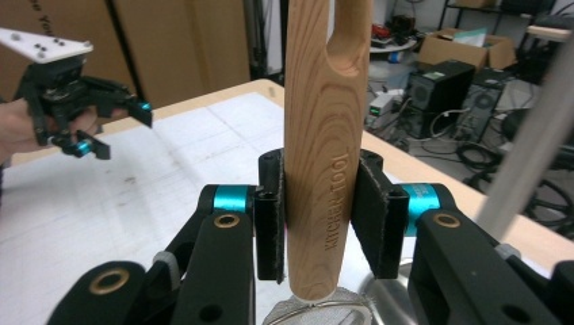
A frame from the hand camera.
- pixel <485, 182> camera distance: 1424 mm
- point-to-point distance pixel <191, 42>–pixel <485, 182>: 1838 mm
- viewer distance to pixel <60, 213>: 418 mm
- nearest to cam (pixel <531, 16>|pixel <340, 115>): pixel <340, 115>
